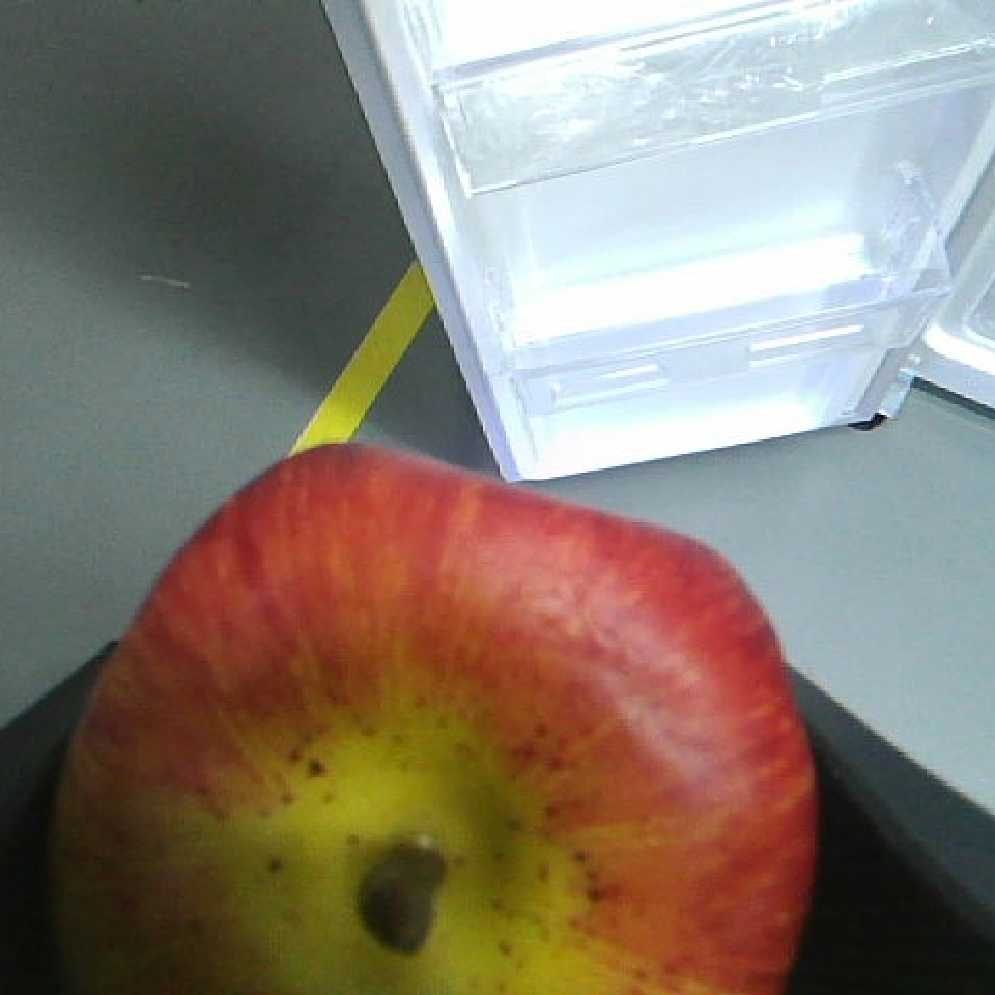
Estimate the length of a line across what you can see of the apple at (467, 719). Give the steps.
Physical size ≈ 6.5 cm
Edges: (83, 719), (801, 719)
Size in pixels = 801 - 83 = 718 px
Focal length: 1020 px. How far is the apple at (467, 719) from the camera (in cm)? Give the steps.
Depth = focal length * physical size / size in pixels = 1020 * 6.5 / 718 = 9.2 cm
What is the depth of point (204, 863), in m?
0.083
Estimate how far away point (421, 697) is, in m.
0.086
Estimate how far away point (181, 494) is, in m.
1.239
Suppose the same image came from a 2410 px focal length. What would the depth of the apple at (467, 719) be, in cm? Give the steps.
Depth = focal length * physical size / size in pixels = 2410 * 6.5 / 718 = 21.8 cm
